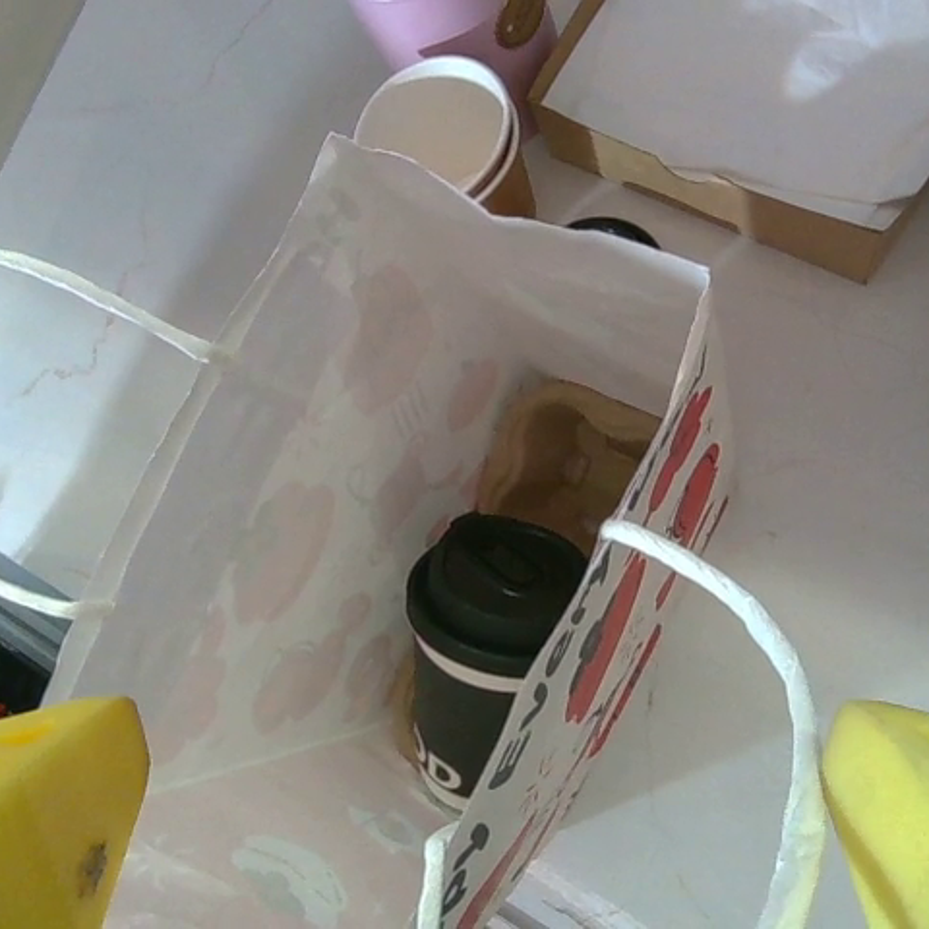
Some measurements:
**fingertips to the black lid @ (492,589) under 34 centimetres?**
yes

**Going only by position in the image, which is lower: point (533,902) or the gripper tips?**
point (533,902)

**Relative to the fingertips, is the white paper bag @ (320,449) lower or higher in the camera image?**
higher

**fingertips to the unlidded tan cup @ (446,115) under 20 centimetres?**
no

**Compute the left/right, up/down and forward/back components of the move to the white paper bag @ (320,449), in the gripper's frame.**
5.9 centimetres left; 4.7 centimetres down; 17.9 centimetres forward

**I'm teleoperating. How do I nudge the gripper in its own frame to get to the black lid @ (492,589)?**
0.4 centimetres right; 11.4 centimetres down; 18.8 centimetres forward

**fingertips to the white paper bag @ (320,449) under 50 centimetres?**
yes

